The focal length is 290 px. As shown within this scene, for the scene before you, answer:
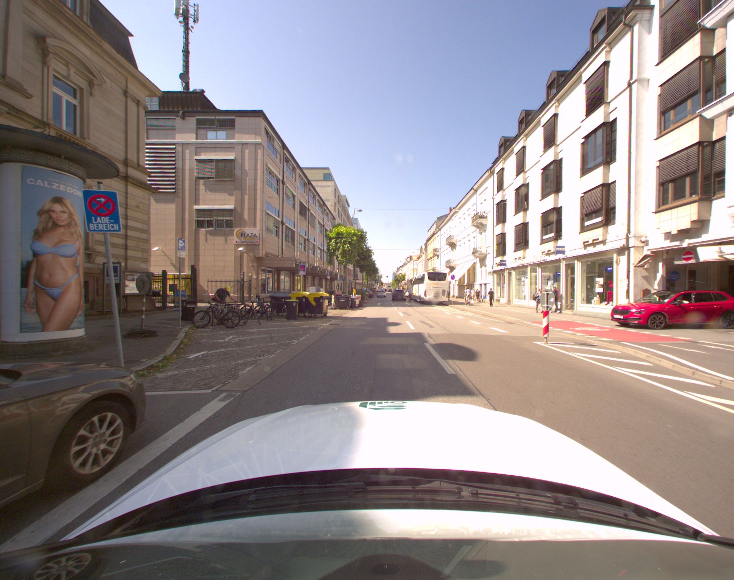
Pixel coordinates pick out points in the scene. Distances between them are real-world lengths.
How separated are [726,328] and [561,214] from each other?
1121cm

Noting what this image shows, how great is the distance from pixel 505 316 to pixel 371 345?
36.5ft

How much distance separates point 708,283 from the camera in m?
13.1

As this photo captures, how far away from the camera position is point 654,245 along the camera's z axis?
1298 cm

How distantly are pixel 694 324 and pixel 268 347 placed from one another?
16919 millimetres

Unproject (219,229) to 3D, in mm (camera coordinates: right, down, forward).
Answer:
(-13197, -5319, 26825)

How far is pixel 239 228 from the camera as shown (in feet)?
85.9

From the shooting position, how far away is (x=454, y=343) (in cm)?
803

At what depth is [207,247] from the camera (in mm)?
26893

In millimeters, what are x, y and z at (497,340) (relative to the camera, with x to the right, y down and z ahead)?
(3852, 1480, 8446)

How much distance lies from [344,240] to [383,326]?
50.7ft

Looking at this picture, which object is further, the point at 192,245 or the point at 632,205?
the point at 192,245

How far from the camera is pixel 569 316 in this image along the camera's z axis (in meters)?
15.9

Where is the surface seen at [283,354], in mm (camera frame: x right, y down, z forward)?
(-2008, 1539, 7157)

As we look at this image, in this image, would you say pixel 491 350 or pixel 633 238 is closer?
pixel 491 350

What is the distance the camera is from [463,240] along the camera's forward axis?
4388 cm

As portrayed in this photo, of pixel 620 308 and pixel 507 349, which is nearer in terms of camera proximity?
pixel 507 349

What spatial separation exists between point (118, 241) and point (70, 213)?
9650 millimetres

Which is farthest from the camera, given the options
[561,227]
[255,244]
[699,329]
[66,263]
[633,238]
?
[255,244]

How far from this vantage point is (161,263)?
88.9 ft

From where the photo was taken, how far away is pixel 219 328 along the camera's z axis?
11.5 m

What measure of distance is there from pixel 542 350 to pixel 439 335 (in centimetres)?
307

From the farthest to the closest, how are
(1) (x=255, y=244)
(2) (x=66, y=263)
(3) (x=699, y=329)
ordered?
(1) (x=255, y=244), (3) (x=699, y=329), (2) (x=66, y=263)
